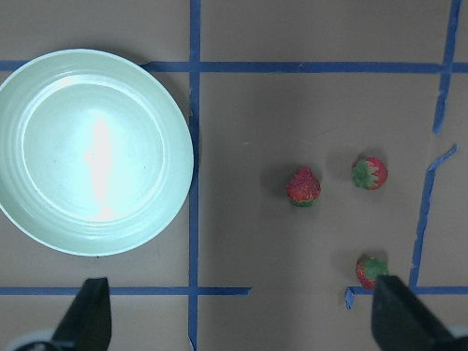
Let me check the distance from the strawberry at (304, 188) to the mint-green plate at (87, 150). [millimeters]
213 mm
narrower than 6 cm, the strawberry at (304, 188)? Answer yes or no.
yes
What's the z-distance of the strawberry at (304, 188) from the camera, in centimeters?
41.7 cm
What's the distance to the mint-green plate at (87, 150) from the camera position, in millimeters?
426 mm
